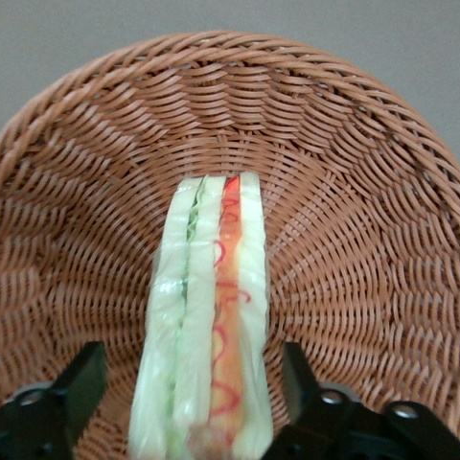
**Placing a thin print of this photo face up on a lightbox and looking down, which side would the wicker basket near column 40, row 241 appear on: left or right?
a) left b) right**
a

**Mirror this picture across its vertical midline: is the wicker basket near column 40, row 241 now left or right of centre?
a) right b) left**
a

